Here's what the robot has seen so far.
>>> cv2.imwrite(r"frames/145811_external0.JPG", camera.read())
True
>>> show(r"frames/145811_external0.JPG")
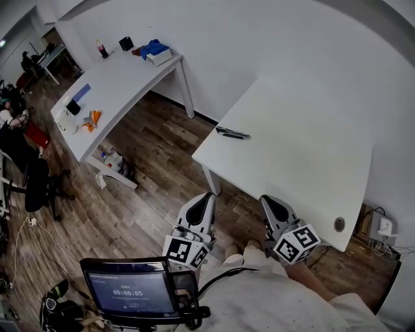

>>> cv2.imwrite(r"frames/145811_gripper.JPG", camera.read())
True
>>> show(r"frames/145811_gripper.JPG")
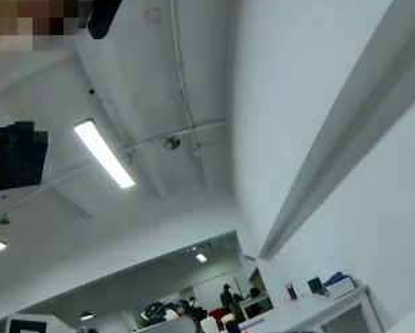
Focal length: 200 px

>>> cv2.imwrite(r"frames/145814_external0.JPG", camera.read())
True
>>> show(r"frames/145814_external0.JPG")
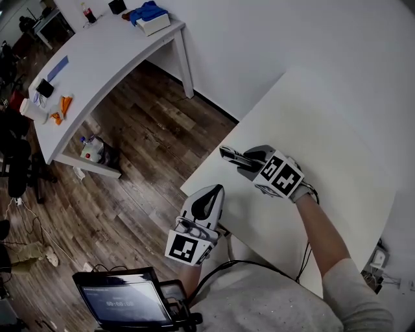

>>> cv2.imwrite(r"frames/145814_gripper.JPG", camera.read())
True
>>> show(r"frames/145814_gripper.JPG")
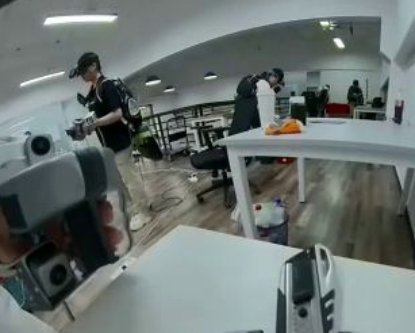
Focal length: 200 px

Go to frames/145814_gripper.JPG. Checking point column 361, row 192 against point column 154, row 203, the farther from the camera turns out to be point column 154, row 203.
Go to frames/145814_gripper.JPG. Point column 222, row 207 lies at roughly 2.04 m from the camera.
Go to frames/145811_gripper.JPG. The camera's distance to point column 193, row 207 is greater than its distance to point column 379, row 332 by 3.45 m.
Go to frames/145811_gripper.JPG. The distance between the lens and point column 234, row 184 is 3.45 m.
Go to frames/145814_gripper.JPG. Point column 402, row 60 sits 1.69 m from the camera.
